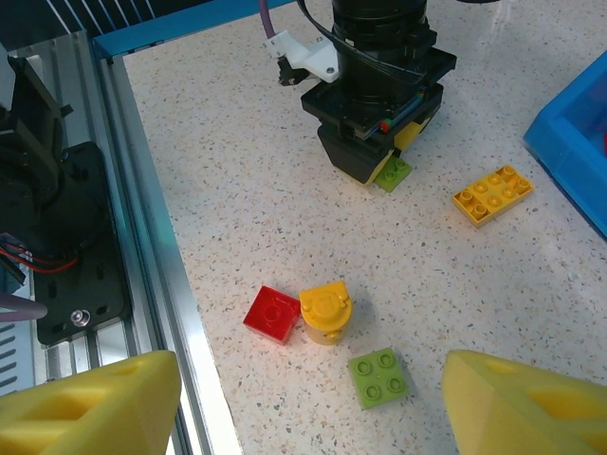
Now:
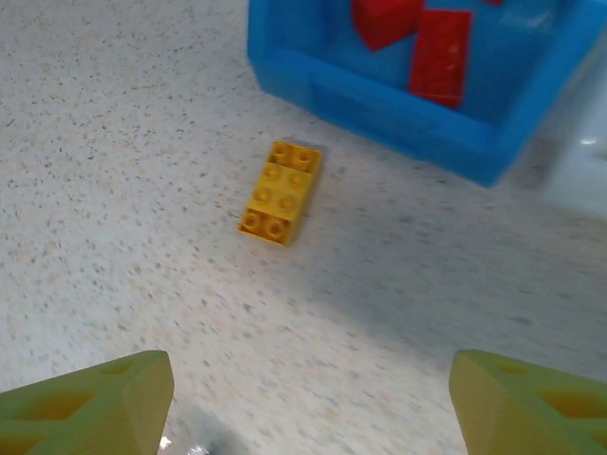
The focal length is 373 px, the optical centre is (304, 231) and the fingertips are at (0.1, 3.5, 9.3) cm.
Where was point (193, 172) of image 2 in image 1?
[434, 151]
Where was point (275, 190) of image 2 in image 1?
[490, 189]
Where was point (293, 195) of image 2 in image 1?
[501, 199]
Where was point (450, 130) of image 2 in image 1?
out of view
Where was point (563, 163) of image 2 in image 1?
out of view
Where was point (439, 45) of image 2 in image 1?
out of view
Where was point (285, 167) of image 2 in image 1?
[504, 181]
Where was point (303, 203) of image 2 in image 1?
[502, 208]
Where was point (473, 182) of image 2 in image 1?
out of view
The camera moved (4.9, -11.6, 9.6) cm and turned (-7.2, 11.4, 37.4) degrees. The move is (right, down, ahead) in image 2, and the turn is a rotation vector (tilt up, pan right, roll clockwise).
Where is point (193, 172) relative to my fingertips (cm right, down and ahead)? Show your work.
Same point in image 1: (434, 151)
Lens distortion: small
Corrected for the turn = (434, 151) rotated by (7.2, -11.4, -37.4) degrees = (274, 66)
Shift in y = 66 - 172 = -106 px
Pixels from centre = 66 - 231 = -165 px
Depth = (focal length × move down - pixels from centre × move ahead) / shift = (373 × (-11.6) - (-165) × 9.6) / (-106) = (-4326.8 - (-1584)) / (-106) = -2742.8 / (-106) = 25.9 cm
Right of the camera = (x - centre x) × depth / focal length = (193 - 304) × 25.9 / 373 = -7.7 cm
Down from the camera = (y - centre y) × depth / focal length = (172 - 231) × 25.9 / 373 = -4.1 cm
From the fingertips = (right, down, depth) - fingertips = (-7.7, -4.1, 25.9) - (0.1, 3.5, 9.3) = (-7.8, -7.6, 16.6) cm
Would the fingertips close on that exact spot? no
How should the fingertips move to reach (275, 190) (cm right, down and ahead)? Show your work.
Same point in image 1: (490, 189)
Lens distortion: small
Corrected for the turn = (490, 189) rotated by (7.2, -11.4, -37.4) degrees = (340, 68)
Shift in y = 68 - 190 = -122 px
Pixels from centre = 68 - 231 = -163 px
Depth = (focal length × move down - pixels from centre × move ahead) / shift = (373 × (-11.6) - (-163) × 9.6) / (-122) = (-4326.8 - (-1564.8)) / (-122) = -2762 / (-122) = 22.6 cm
Right of the camera = (x - centre x) × depth / focal length = (275 - 304) × 22.6 / 373 = -1.8 cm
Down from the camera = (y - centre y) × depth / focal length = (190 - 231) × 22.6 / 373 = -2.5 cm
From the fingertips = (right, down, depth) - fingertips = (-1.8, -2.5, 22.6) - (0.1, 3.5, 9.3) = (-1.9, -6.0, 13.3) cm
Would the fingertips close on that exact spot? no
